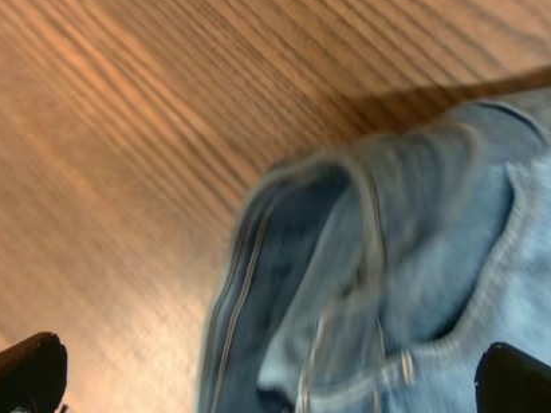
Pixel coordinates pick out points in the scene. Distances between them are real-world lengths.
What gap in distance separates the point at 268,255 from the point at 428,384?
93 mm

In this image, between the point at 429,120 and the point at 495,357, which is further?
the point at 429,120

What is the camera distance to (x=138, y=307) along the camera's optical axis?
22.2cm

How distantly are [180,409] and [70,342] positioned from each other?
69 millimetres

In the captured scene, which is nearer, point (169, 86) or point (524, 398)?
point (524, 398)

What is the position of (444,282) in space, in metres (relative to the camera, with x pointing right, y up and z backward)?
(0.073, -0.033, -0.189)

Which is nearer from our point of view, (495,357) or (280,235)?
(495,357)

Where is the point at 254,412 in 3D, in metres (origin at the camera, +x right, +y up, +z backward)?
(-0.011, -0.102, -0.216)

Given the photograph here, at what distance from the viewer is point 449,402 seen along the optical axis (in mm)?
196

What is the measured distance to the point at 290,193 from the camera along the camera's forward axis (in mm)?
199

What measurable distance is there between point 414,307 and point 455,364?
3.1cm

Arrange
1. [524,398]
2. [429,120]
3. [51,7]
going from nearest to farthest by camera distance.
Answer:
[524,398]
[429,120]
[51,7]

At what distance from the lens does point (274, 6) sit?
19.0 cm

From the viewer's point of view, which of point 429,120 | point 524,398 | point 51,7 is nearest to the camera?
point 524,398

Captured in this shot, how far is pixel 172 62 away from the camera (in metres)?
0.202

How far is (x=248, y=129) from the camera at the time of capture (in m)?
0.200

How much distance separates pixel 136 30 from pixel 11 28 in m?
0.067

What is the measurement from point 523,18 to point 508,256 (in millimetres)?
98

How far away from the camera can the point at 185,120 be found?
0.204 metres

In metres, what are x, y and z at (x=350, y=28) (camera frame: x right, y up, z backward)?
(0.032, 0.076, -0.186)

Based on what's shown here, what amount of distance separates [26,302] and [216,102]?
0.150 meters

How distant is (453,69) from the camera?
182mm

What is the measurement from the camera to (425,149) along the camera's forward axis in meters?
0.183
